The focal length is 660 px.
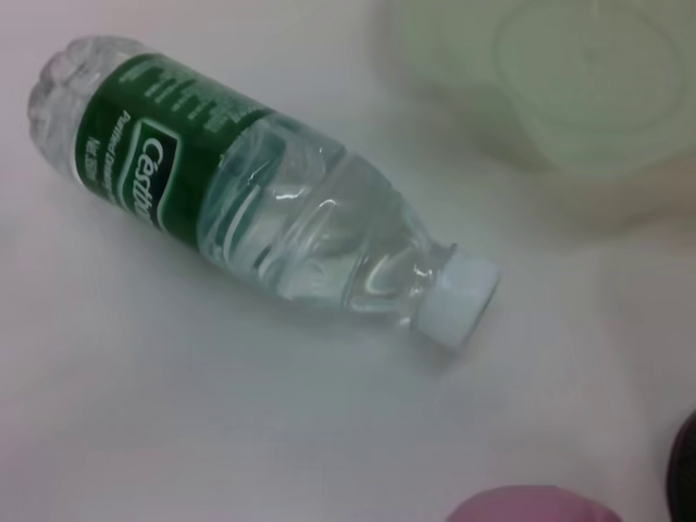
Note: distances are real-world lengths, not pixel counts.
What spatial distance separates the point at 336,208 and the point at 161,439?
0.10 metres

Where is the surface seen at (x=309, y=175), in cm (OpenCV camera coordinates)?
(-1.5, -2.9, 21.6)

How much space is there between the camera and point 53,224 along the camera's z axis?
27.0 cm

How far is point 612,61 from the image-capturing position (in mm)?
313

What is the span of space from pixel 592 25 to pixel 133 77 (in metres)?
0.22

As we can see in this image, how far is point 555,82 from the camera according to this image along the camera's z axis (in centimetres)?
30.5

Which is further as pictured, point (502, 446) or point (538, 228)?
point (538, 228)

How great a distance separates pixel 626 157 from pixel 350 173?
0.449 feet

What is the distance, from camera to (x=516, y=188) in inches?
11.18

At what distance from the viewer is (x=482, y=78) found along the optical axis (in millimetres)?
303

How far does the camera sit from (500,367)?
0.798 ft

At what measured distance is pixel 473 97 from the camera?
0.30 m

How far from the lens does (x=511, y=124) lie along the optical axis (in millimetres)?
282

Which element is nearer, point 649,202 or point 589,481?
point 589,481

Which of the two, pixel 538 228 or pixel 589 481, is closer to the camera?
pixel 589 481

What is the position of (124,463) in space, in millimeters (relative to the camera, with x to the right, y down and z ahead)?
(-78, 68, 223)

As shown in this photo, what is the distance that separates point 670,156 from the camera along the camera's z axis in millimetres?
290

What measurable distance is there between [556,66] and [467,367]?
156 mm

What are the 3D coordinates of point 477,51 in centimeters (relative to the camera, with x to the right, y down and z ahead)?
(5.8, -9.9, 31.2)

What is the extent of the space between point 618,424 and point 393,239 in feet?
0.34

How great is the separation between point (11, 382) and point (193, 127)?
0.369 feet
